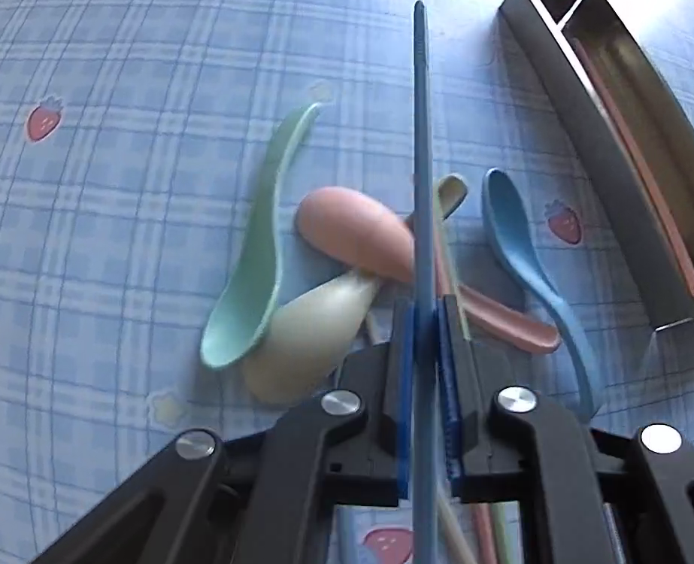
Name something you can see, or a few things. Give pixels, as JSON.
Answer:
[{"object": "blue chopstick", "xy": [421, 137]}]

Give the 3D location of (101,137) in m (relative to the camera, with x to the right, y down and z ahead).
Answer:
(-0.143, -0.074, 0.228)

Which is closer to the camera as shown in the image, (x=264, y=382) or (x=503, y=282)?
(x=264, y=382)

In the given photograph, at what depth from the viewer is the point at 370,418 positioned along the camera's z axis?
0.084m

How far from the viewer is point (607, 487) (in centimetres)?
6.6

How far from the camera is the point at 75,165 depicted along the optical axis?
0.728 ft

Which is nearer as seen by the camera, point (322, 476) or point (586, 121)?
point (322, 476)

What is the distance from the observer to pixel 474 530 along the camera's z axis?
0.205 metres

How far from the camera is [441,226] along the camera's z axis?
0.771 ft

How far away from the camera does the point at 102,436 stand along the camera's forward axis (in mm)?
192

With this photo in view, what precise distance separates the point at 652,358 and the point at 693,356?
4.3cm

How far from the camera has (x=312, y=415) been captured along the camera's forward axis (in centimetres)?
8.1

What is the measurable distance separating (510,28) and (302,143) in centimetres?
19.9

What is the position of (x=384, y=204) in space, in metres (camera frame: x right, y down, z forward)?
(0.020, -0.041, 0.246)

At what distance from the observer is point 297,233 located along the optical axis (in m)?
0.234

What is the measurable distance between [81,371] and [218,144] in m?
0.141

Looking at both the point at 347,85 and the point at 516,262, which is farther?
the point at 347,85

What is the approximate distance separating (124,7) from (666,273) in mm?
393
